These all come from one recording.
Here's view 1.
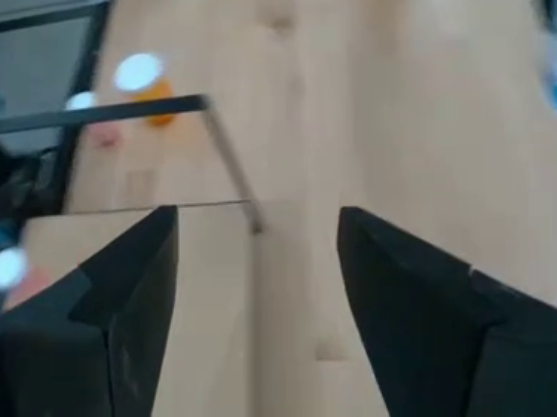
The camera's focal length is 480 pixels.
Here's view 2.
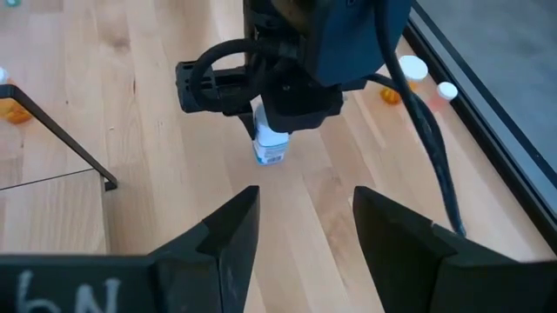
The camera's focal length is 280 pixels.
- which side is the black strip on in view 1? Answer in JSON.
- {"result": "left"}
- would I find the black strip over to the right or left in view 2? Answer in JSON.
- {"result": "right"}
